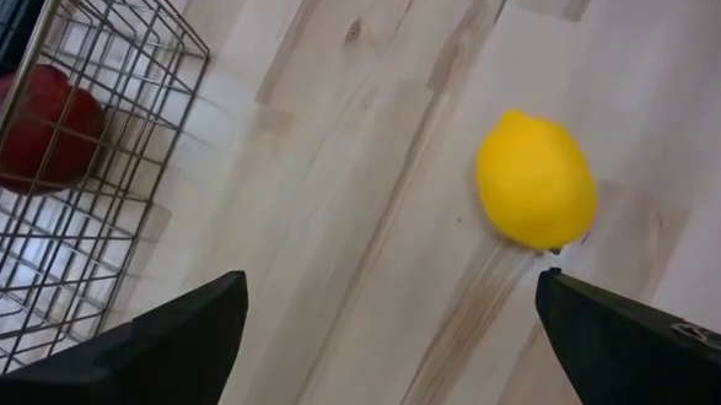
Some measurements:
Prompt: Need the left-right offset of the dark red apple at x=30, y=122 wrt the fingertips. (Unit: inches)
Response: Taken left-right from the claw, the dark red apple at x=30, y=122 is located 8.7 in left.

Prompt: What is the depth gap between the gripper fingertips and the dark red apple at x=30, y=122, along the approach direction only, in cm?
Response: Along the tool axis, the dark red apple at x=30, y=122 sits beyond the tool tip by 16.2 cm.

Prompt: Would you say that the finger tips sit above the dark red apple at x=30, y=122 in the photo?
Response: No.

